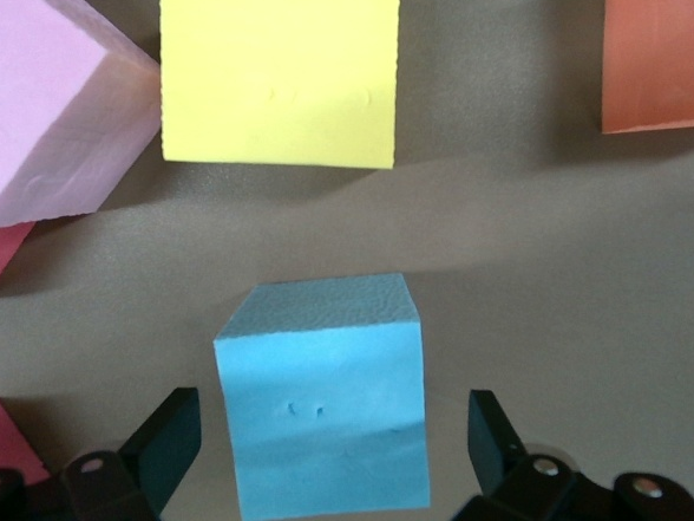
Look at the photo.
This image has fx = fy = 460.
What left/right and up/down correction puts the light blue block dead ahead of the jaws?
-> left: 0.001m, up: 0.020m
